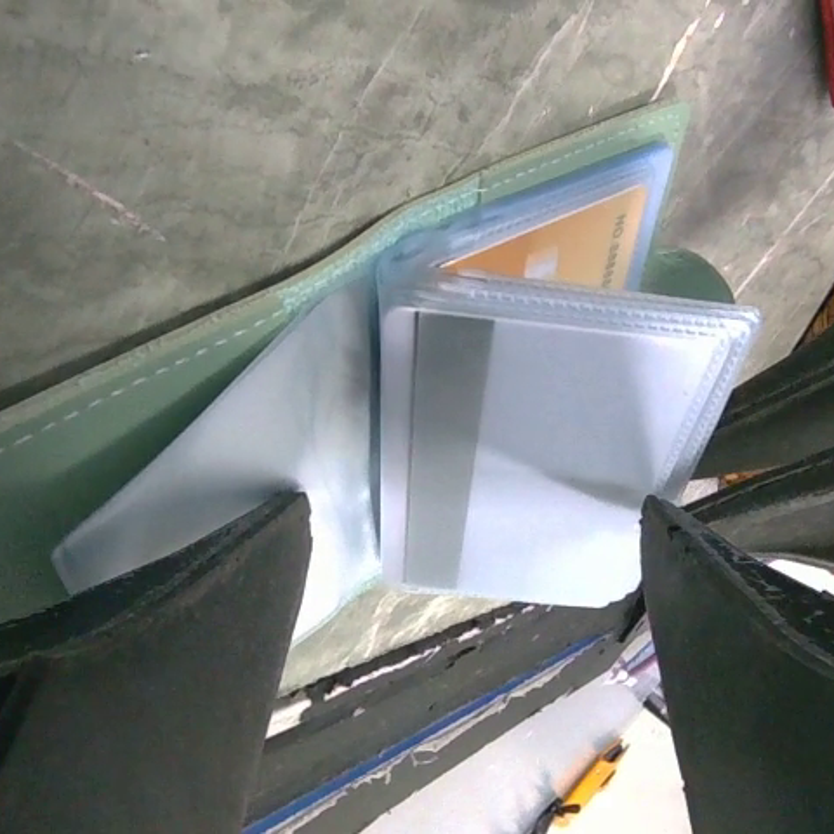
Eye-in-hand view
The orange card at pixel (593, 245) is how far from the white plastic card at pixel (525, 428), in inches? 1.8 inches.
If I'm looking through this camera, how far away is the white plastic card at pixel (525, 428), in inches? 5.6 inches.
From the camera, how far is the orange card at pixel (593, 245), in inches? 6.2 inches.
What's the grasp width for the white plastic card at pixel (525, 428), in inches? 2.4 inches.
